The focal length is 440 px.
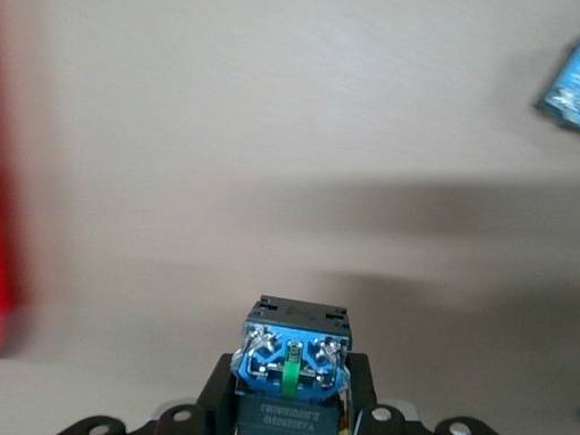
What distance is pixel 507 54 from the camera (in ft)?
0.680

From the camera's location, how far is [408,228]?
0.771 feet

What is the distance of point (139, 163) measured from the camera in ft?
0.867

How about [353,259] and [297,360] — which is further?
[353,259]

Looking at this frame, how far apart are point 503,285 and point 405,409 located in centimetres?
8.4

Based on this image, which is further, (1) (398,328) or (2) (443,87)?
(1) (398,328)

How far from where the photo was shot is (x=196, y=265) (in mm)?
270

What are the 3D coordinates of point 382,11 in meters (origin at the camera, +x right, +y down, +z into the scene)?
(0.046, -0.103, 0.217)

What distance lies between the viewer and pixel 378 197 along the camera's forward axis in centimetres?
23.6

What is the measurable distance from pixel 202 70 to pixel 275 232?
9.9 centimetres

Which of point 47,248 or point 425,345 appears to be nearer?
point 425,345

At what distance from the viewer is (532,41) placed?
20.4cm

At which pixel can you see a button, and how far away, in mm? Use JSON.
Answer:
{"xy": [291, 362], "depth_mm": 138}

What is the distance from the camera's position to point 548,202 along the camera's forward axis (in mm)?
216

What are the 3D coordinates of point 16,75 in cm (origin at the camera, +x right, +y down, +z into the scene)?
(-16.2, -8.4, 27.0)

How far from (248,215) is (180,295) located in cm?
6.9

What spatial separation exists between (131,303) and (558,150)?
0.260m

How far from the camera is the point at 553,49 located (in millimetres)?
202
